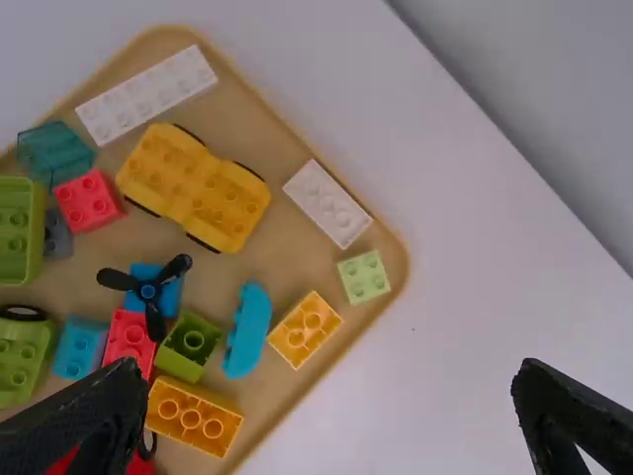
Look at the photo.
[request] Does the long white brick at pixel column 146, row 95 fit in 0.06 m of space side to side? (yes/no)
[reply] yes
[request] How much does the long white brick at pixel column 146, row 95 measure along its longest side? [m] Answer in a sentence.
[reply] It comes to about 0.097 m.
